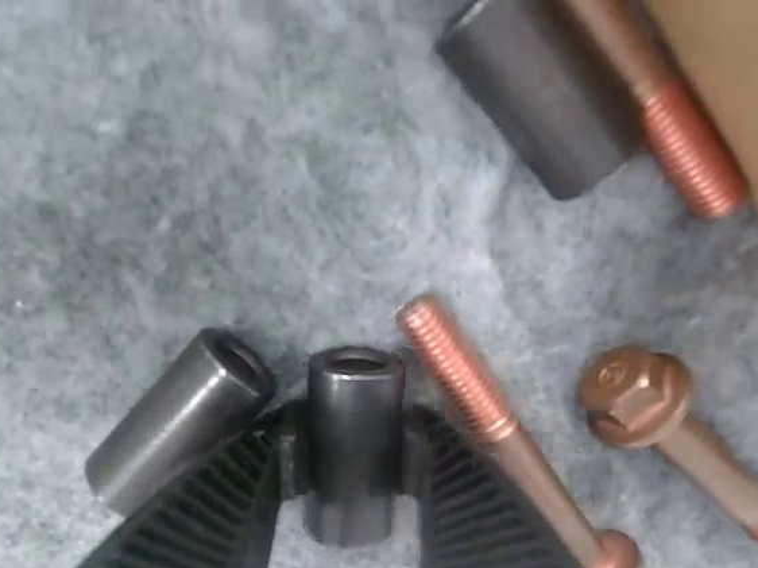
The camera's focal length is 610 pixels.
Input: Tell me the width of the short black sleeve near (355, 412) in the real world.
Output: Approx. 1.9 cm.
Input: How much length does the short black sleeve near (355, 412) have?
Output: Approx. 3.8 cm.
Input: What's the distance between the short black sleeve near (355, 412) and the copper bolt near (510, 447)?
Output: Approx. 3.5 cm.
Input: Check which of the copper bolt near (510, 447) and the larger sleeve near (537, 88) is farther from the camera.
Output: The copper bolt.
